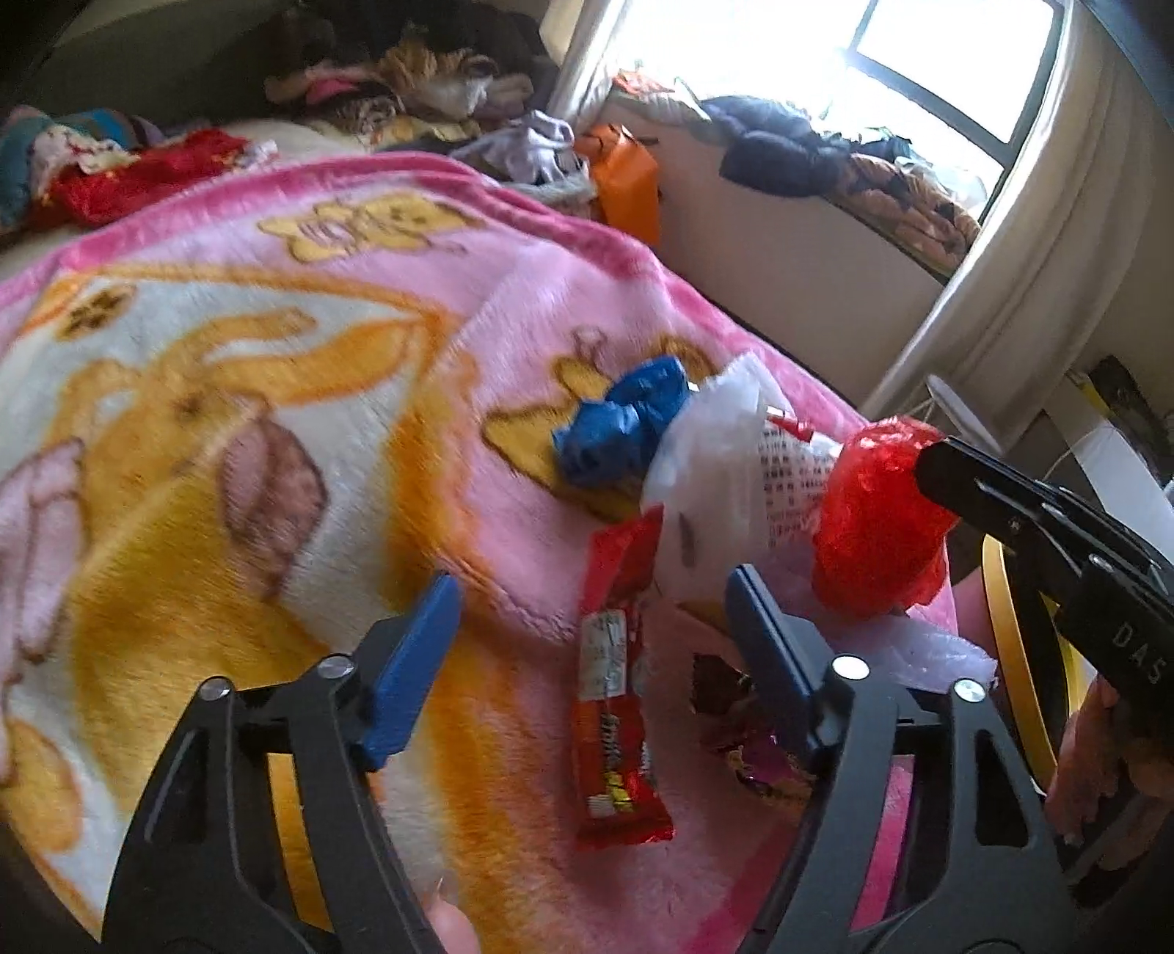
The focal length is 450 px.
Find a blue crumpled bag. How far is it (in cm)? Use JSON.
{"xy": [624, 432], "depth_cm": 18.2}
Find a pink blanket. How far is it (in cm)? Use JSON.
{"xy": [221, 439], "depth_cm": 14.4}
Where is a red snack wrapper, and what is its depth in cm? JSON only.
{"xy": [613, 704], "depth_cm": 11.8}
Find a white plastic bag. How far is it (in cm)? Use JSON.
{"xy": [734, 470], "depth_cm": 14.5}
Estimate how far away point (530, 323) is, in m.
0.270
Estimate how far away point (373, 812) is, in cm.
4.3
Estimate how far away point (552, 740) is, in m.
0.123
